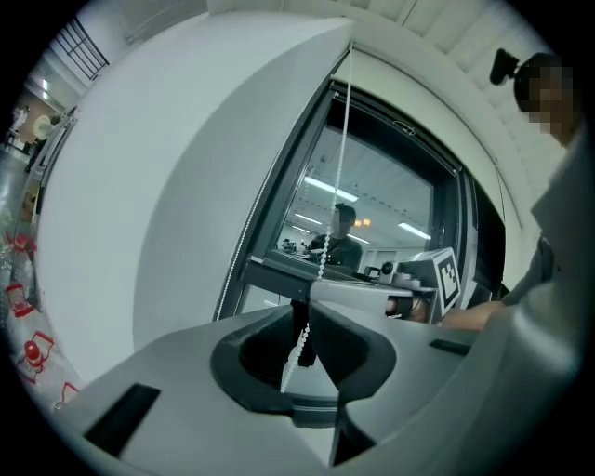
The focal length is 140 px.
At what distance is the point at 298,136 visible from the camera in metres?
0.384

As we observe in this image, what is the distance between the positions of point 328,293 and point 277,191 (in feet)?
1.033

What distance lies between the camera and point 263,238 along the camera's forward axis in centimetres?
35.9

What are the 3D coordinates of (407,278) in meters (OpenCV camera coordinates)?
(0.122, 0.047, 0.129)

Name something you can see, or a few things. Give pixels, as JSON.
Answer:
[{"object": "bead chain", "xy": [338, 177]}]

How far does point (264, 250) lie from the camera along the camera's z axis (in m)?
0.359

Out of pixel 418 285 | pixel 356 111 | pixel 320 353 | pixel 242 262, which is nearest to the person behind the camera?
pixel 320 353

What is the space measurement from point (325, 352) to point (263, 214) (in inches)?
12.81

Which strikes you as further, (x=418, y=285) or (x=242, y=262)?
(x=242, y=262)

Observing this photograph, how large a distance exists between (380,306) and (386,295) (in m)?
0.012

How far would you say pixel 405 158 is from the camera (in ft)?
2.005

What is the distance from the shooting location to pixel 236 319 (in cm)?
7.1

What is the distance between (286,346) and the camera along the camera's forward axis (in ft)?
0.281

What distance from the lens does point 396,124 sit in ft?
1.547

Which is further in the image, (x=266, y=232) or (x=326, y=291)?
(x=266, y=232)

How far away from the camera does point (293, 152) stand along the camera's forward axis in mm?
386

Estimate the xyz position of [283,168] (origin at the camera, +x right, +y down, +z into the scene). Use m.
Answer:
(-0.040, -0.190, 0.370)

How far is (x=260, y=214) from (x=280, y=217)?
0.177ft
